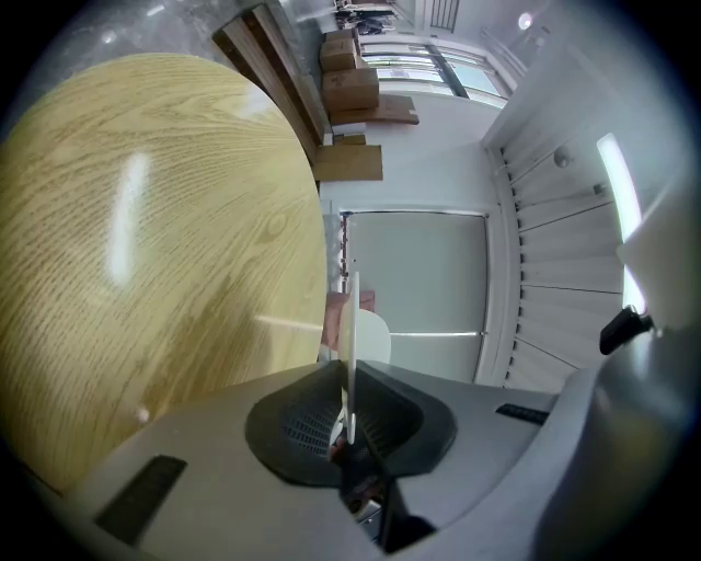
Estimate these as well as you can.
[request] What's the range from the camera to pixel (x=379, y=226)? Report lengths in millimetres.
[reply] 1976 mm
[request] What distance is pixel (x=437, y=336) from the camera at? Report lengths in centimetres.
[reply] 188.6 cm
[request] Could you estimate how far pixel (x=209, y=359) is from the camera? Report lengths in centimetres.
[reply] 11.0 cm
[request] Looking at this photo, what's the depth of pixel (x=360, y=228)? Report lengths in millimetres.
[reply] 2008 mm
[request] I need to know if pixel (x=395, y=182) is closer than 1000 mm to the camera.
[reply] no
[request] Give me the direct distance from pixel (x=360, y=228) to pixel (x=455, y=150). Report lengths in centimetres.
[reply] 171.6 cm
